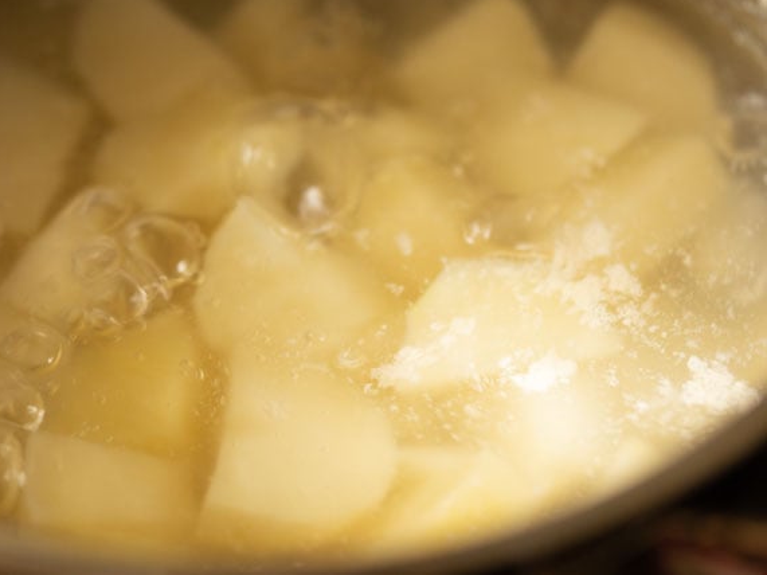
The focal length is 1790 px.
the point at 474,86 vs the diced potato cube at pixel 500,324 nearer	the diced potato cube at pixel 500,324
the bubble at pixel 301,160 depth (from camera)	32.8 cm
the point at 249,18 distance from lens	36.7 cm
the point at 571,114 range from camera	33.8 cm
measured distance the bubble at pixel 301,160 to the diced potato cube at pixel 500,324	5.3 cm
